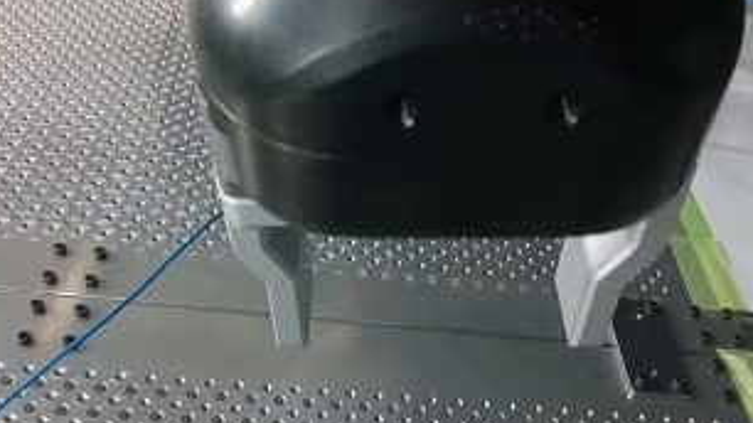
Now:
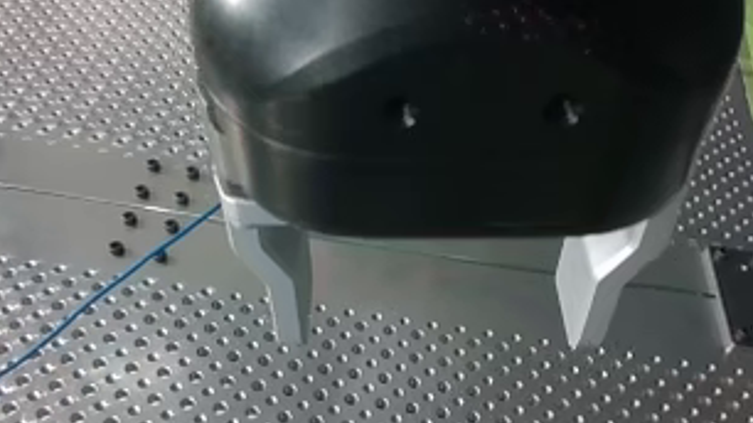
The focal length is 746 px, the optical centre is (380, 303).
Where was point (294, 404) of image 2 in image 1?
out of view
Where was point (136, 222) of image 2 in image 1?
[44, 309]
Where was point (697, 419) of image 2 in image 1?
out of view
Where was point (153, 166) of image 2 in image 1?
[61, 249]
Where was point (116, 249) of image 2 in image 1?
[25, 340]
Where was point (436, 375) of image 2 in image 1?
out of view
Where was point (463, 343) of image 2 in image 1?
[382, 409]
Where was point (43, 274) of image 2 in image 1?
out of view
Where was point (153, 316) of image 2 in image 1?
[65, 406]
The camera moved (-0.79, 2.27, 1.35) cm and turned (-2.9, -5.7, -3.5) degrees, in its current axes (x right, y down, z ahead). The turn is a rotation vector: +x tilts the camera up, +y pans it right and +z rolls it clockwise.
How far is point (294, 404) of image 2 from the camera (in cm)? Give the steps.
Same point in image 1: out of view, so can't triangulate
Estimated depth ≈ 47.1 cm
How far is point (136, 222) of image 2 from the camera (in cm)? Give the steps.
Same point in image 1: (44, 309)
Lens distortion: small
Corrected for the turn = (44, 309) rotated by (2.9, 5.7, 3.5) degrees = (131, 254)
Disparity in y = 254 − 222 = 32 px
Pixels from centre = 254 − 303 = -49 px
Depth = (focal length × move down − pixels from centre × move ahead) / disparity = (746 × 2.27 − (-49) × 1.35) / 32 = (1693.42 − (-66.15)) / 32 = 1759.57 / 32 = 55.0 cm
